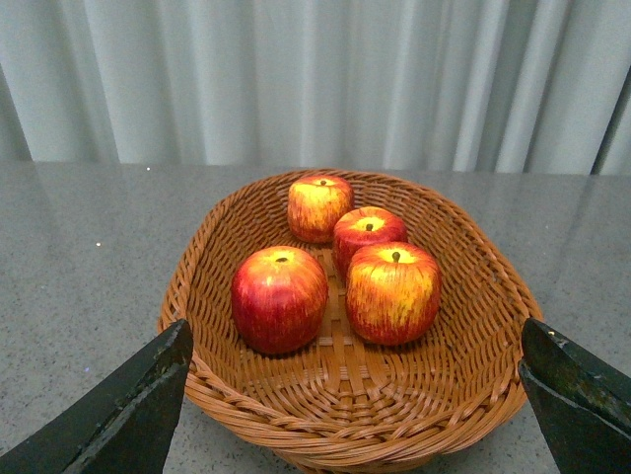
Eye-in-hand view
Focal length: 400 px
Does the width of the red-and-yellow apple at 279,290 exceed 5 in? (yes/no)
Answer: No
